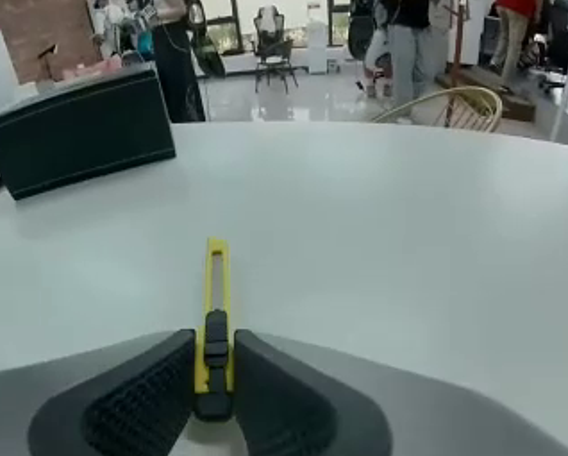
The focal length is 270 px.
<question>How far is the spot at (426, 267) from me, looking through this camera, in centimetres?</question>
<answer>15.8cm</answer>
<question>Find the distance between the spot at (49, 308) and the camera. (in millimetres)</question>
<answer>126mm</answer>
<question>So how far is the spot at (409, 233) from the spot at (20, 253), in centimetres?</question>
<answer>29.6cm</answer>
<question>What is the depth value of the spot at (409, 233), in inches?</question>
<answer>7.0in</answer>
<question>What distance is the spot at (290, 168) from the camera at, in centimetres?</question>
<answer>24.1cm</answer>
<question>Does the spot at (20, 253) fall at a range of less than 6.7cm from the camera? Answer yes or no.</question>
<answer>No</answer>
